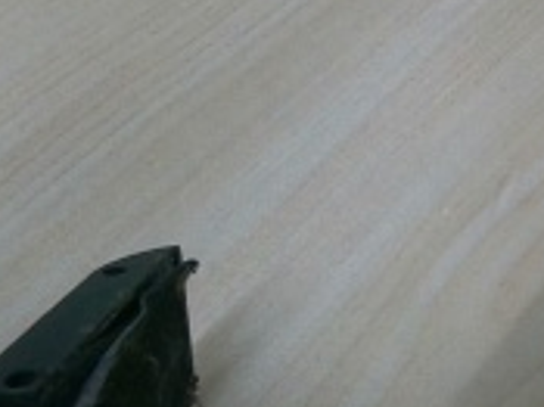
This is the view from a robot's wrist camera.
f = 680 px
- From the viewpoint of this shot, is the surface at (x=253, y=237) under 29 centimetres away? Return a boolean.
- True
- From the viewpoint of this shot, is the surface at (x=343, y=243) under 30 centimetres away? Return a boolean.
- True
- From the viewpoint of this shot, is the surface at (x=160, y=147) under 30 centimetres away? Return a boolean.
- True
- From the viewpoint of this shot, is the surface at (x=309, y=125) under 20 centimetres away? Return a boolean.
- True
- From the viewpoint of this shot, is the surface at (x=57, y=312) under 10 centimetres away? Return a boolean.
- True
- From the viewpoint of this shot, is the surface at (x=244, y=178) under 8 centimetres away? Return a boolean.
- False
